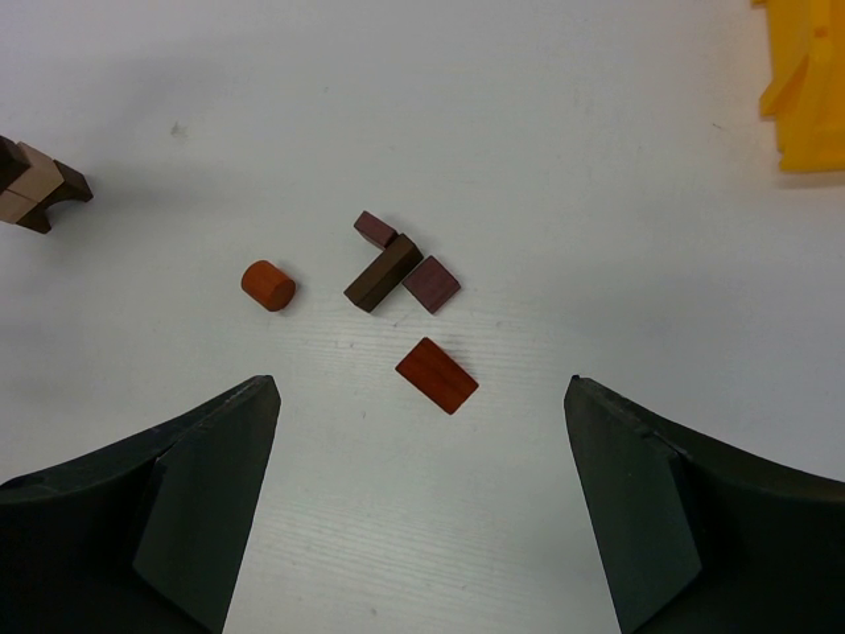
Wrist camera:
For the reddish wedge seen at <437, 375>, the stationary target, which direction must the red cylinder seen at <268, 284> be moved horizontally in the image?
Right.
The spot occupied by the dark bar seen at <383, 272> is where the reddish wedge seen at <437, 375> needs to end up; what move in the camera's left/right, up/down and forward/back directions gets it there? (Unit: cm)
Left 3.7 cm; up 6.9 cm; forward 1.5 cm.
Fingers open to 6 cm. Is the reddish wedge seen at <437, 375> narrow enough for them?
Yep.
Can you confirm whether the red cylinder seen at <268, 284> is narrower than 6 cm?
Yep.
